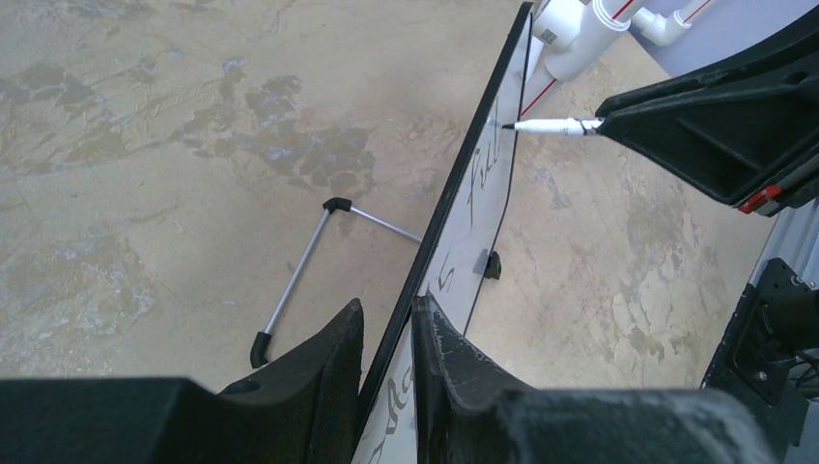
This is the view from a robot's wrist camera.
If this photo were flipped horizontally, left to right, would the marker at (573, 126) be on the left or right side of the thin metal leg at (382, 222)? left
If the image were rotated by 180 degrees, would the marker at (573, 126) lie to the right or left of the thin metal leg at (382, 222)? left
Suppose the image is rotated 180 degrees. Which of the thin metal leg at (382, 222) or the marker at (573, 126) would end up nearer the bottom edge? the marker
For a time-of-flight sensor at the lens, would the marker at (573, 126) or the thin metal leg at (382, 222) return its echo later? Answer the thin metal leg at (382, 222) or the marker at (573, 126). the thin metal leg
